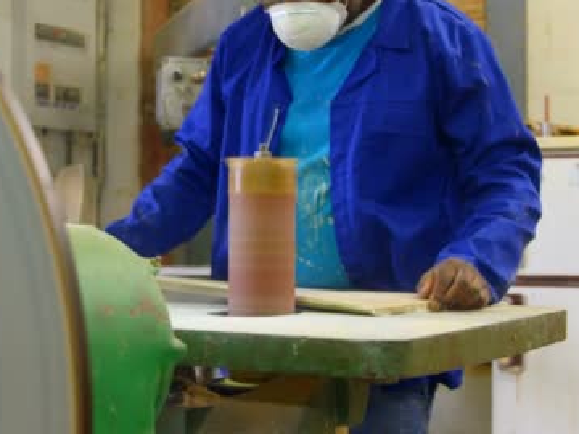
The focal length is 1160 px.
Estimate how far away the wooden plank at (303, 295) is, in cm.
141.5
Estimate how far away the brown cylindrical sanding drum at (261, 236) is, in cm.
131.2
